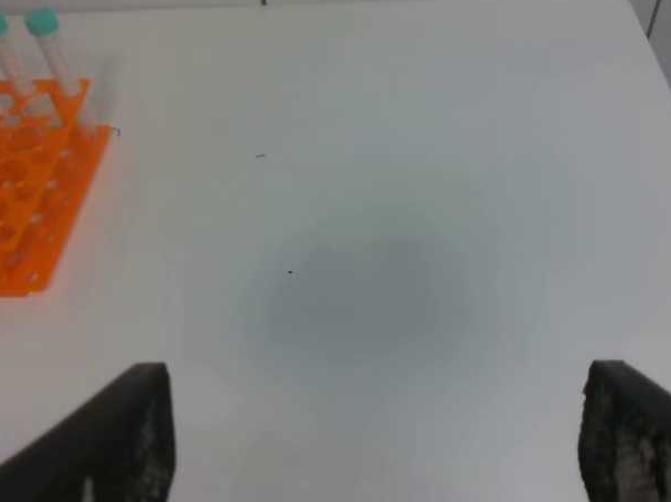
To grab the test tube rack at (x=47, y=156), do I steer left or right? Left.
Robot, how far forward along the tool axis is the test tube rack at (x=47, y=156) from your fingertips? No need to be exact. 37 cm.
